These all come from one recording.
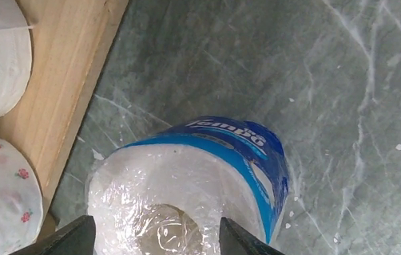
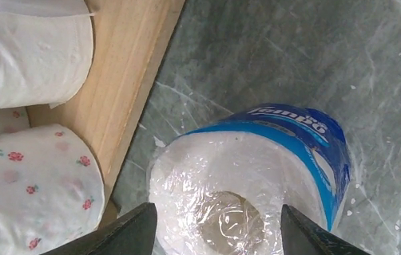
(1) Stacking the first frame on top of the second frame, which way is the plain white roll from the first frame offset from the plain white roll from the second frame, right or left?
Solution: Left.
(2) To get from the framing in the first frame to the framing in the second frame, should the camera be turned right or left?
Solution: Left.
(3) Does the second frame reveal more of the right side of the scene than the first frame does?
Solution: No.
